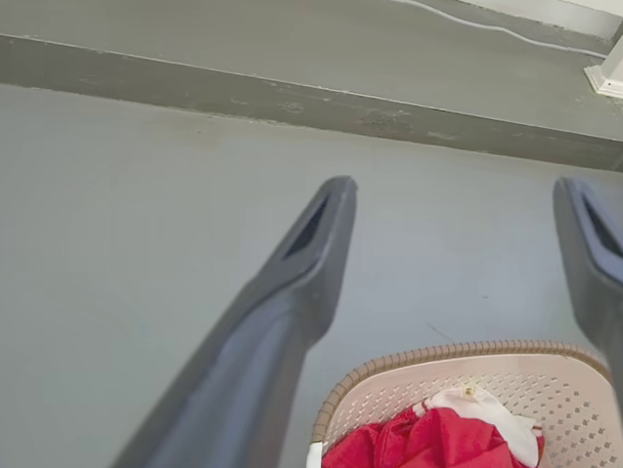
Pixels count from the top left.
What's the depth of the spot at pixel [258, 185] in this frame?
25.2 in
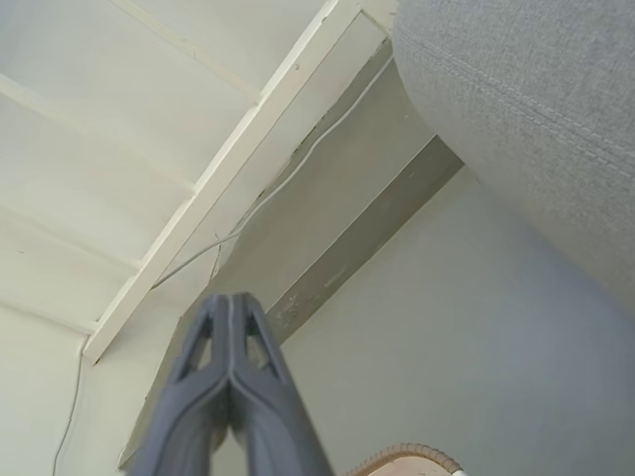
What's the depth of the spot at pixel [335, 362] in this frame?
28.5 in
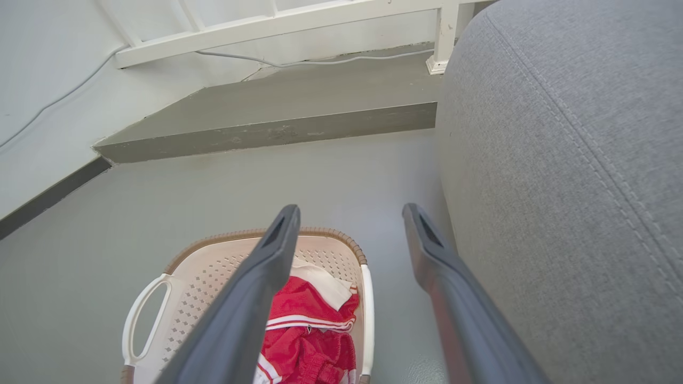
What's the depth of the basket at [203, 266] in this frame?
15.0 in
